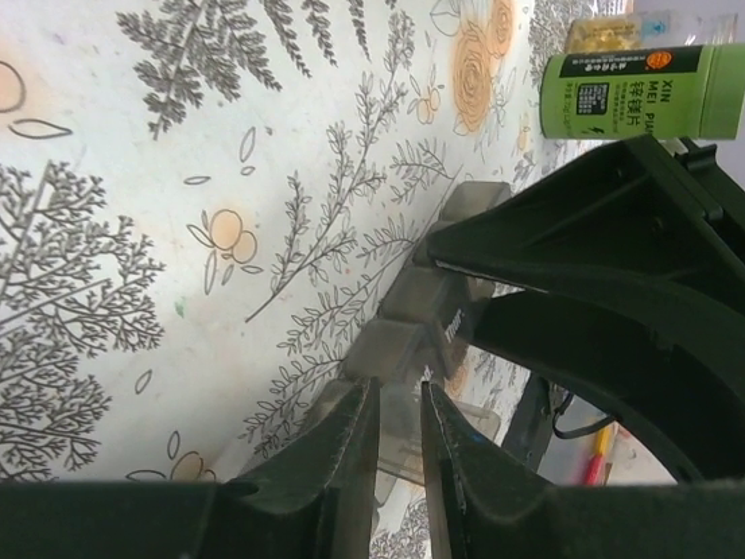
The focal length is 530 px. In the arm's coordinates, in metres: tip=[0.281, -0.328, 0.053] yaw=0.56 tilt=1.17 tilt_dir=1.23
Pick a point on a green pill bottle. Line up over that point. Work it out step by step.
Green pill bottle: pixel (667, 93)
Spot straight below the gripper: (303, 371)
Gap right in the image ≈ 0.213 m
Gap up in the image ≈ 0.105 m
Image right, in the arm's axes = (cos(yaw), sin(yaw)) = (cos(0.56), sin(0.56)) = (0.847, 0.531)
Image up, in the arm's axes = (-sin(yaw), cos(yaw)) = (-0.531, 0.847)
Move = gap right × image right + gap up × image up = 0.213 × (0.847, 0.531) + 0.105 × (-0.531, 0.847) = (0.125, 0.202) m
New position = tip + move = (0.281, -0.328) + (0.125, 0.202) = (0.406, -0.126) m
Length of the move = √(0.125² + 0.202²) = 0.238 m
Already lined up (within 0.02 m)? 0.238 ≥ 0.02, so no
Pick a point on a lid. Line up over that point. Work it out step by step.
Lid: pixel (730, 59)
Spot straight below the gripper: (303, 371)
Gap right in the image ≈ 0.215 m
Gap up in the image ≈ 0.119 m
Image right, in the arm's axes = (cos(yaw), sin(yaw)) = (cos(0.56), sin(0.56)) = (0.847, 0.531)
Image up, in the arm's axes = (-sin(yaw), cos(yaw)) = (-0.531, 0.847)
Move = gap right × image right + gap up × image up = 0.215 × (0.847, 0.531) + 0.119 × (-0.531, 0.847) = (0.119, 0.215) m
New position = tip + move = (0.281, -0.328) + (0.119, 0.215) = (0.400, -0.113) m
Length of the move = √(0.119² + 0.215²) = 0.246 m
Already lined up (within 0.02 m)? 0.246 ≥ 0.02, so no
